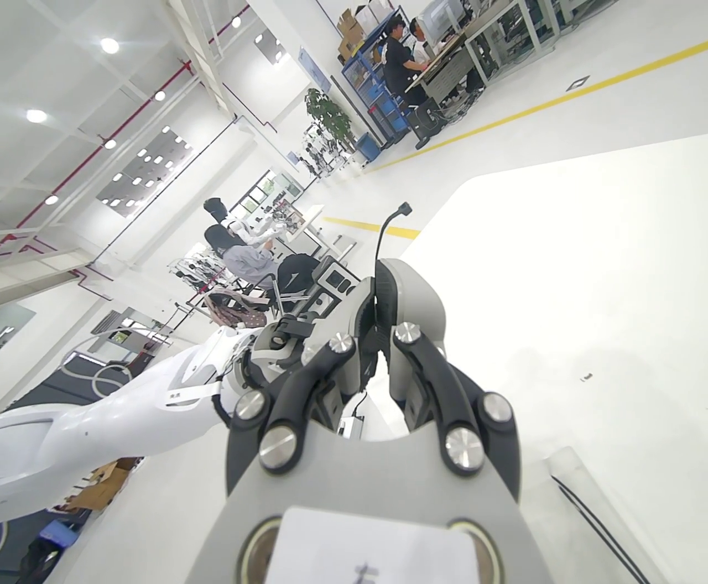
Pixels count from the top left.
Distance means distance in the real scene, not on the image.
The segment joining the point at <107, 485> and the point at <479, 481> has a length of 5012 millimetres.
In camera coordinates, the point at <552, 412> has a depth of 258 millimetres.
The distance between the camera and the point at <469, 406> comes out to 66 millimetres.
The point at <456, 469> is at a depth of 55 millimetres.
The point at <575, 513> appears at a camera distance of 205 millimetres.
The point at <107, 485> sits 2934 millimetres from the camera.
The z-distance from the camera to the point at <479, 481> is 54 millimetres.
